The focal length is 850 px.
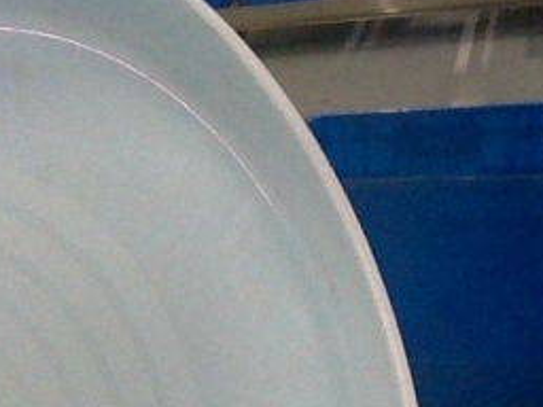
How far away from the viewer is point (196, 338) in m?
0.12

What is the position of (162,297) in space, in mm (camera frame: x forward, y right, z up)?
(118, -15, -13)

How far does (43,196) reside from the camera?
130 mm

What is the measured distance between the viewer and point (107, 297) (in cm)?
12.3

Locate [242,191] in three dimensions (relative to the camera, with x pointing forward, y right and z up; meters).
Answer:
(0.110, -0.004, 0.001)

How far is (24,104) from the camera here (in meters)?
0.13

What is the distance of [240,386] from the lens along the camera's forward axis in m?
0.11

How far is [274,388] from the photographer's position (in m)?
0.11

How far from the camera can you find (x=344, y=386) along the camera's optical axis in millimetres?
95

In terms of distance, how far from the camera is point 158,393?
11.7 cm

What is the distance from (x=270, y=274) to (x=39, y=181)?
4.3 centimetres

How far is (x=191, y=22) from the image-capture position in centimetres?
9.8

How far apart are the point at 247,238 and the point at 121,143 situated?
0.03 m

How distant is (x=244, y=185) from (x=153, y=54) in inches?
0.84

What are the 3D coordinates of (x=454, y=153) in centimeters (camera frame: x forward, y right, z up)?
(111.1, 23.9, 6.4)
